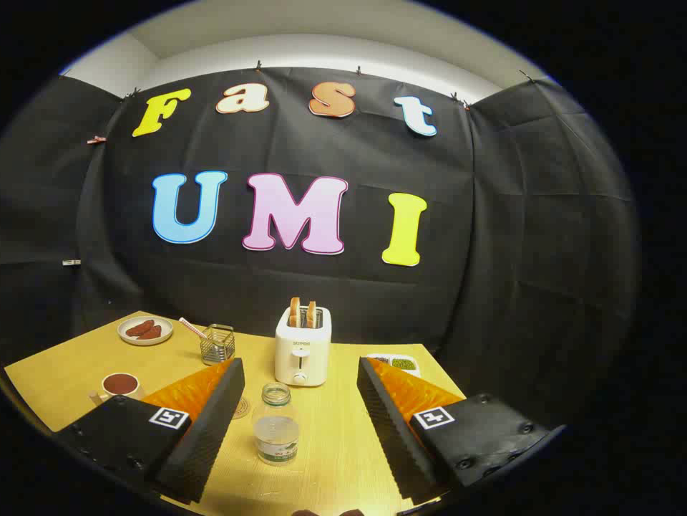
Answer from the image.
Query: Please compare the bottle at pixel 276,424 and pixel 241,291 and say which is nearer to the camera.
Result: bottle at pixel 276,424
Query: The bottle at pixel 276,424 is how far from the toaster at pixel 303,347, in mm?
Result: 248
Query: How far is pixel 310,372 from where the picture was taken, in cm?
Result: 43.8
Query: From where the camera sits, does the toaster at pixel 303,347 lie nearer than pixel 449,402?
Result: No
